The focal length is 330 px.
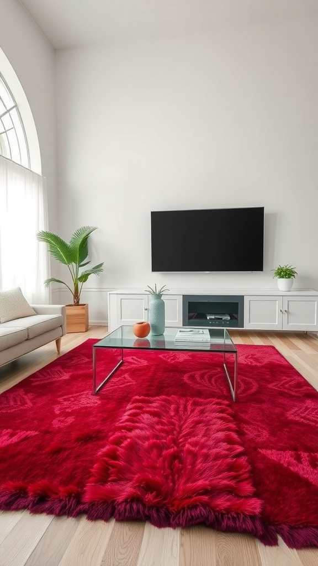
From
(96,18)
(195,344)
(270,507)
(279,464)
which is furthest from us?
(96,18)

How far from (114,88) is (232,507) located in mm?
5157

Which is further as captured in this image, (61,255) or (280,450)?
(61,255)

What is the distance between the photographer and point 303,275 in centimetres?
446

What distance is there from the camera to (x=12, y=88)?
13.6 ft

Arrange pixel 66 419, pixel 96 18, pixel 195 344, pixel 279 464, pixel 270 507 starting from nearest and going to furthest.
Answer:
pixel 270 507
pixel 279 464
pixel 66 419
pixel 195 344
pixel 96 18

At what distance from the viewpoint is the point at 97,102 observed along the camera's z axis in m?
4.82

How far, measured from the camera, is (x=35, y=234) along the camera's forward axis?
436 centimetres

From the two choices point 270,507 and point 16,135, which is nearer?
point 270,507

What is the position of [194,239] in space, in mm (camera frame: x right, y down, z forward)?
(483, -604, 4551)

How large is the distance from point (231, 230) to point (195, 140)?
53.5 inches

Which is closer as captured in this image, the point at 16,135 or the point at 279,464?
the point at 279,464

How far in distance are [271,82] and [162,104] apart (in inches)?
58.6

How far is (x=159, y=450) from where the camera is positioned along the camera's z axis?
4.97 ft

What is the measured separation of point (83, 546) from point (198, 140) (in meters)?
4.59

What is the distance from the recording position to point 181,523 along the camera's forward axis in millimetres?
1127

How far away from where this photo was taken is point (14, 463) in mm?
1460

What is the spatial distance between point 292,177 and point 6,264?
379 centimetres

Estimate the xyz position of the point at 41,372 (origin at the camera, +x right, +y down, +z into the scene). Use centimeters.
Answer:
(-97, 74, 272)

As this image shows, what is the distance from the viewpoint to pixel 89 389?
2332 millimetres

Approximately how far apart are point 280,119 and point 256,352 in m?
3.15

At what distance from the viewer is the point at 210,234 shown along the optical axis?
450 centimetres

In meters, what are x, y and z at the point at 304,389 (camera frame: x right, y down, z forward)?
(1.02, 0.75, 2.33)
